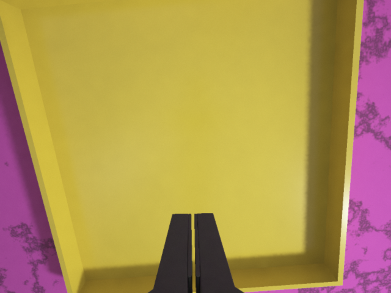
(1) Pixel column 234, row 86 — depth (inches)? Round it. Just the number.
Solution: 8
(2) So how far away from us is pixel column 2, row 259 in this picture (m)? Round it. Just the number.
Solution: 0.26
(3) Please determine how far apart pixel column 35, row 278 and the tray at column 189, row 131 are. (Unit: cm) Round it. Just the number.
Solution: 24
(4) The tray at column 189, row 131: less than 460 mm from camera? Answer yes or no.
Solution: Yes
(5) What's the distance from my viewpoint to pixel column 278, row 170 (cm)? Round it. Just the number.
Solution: 23
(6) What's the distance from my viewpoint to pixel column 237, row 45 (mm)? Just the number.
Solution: 201
